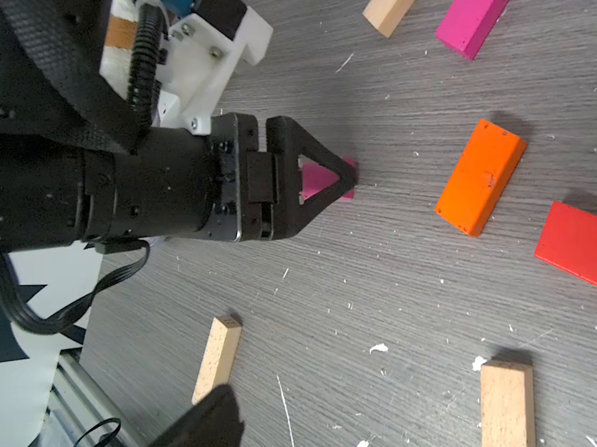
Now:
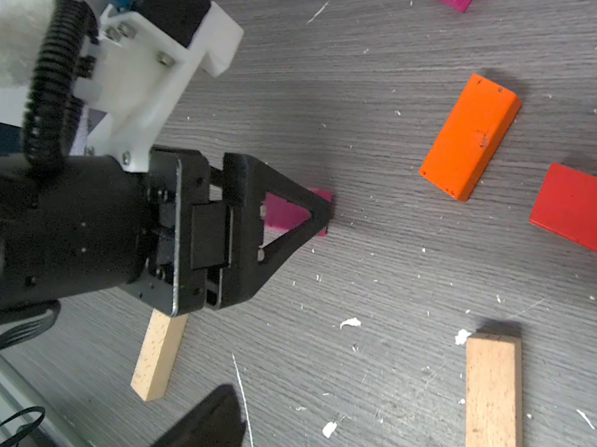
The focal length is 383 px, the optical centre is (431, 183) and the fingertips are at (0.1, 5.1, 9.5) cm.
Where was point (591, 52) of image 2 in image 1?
[590, 94]
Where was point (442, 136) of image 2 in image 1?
[454, 176]
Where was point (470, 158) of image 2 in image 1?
[480, 196]
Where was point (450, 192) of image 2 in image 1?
[462, 228]
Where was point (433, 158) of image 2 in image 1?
[447, 196]
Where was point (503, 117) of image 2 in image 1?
[509, 157]
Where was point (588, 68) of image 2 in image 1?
[587, 109]
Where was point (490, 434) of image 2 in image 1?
out of view
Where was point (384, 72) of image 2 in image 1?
[403, 116]
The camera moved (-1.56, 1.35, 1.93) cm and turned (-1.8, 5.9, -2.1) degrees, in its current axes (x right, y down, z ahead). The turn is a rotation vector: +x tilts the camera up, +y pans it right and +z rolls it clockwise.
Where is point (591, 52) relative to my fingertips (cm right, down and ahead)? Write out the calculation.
Same point in image 1: (590, 94)
Lens distortion: small
With the camera's turn undone = (590, 94) rotated by (1.8, -5.9, 2.1) degrees = (550, 90)
Disparity in x = 550 - 591 = -41 px
Pixels from centre = 550 - 431 = 119 px
Depth = (focal length * move right - pixels from centre * move ahead) / disparity = (383 * (-1.56) - 119 * 1.93) / (-41) = (-597.48 - 229.67) / (-41) = -827.15 / (-41) = 20.2 cm
Right of the camera ~ 8.5 cm
Down from the camera ~ -6.5 cm
From the fingertips = (right, down, depth) - fingertips = (8.5, -6.5, 20.2) - (0.1, 5.1, 9.5) = (8.4, -11.6, 10.7) cm
Is that point where the fingertips would close? no
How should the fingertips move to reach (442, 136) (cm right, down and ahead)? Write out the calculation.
Same point in image 1: (454, 176)
Lens distortion: small, but non-square pixels can throw off triangulation
Estimated depth ~ 21.2 cm
Right of the camera ~ 0.6 cm
Down from the camera ~ -2.4 cm
From the fingertips = (right, down, depth) - fingertips = (0.6, -2.4, 21.2) - (0.1, 5.1, 9.5) = (0.5, -7.5, 11.7) cm
Is that point where the fingertips would close? no
